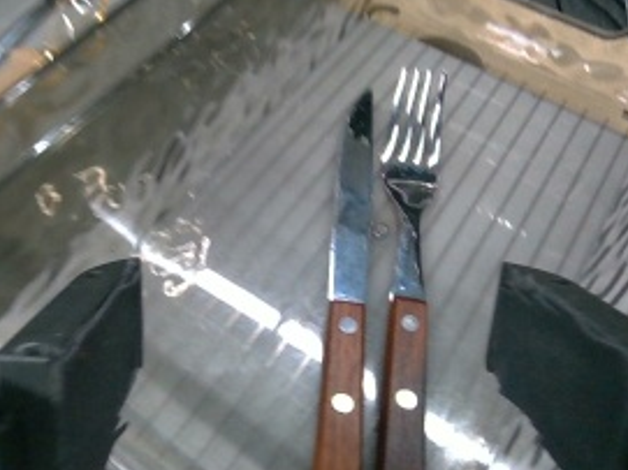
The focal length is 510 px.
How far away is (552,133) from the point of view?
249mm

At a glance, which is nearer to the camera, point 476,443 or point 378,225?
point 476,443

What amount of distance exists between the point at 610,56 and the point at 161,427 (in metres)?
0.243

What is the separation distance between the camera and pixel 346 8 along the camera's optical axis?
0.891 feet

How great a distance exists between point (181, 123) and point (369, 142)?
8.4cm

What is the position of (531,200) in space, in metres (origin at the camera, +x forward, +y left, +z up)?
(0.228, -0.094, 0.015)

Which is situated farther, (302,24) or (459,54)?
(459,54)

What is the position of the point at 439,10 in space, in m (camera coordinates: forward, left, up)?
(0.261, -0.062, 0.112)

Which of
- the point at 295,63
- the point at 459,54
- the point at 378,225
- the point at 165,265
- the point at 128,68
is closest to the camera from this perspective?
the point at 128,68

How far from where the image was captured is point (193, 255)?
0.644 feet

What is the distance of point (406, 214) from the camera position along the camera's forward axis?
0.215 meters

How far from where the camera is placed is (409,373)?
0.172 metres

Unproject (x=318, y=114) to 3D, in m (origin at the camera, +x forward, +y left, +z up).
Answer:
(0.239, -0.002, 0.056)

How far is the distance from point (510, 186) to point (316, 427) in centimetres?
13.6

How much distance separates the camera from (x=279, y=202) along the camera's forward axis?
0.212m

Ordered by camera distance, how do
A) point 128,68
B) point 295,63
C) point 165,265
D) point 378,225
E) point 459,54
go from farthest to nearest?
point 459,54 → point 295,63 → point 378,225 → point 165,265 → point 128,68

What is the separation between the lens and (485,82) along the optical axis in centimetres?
26.1

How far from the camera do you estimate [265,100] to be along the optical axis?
0.747 ft

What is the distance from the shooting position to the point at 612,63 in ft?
0.782

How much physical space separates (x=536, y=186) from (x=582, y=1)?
8.5cm

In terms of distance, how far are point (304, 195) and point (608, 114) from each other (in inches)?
6.04

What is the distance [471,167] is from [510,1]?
0.264ft

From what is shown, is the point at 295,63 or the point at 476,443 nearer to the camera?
the point at 476,443
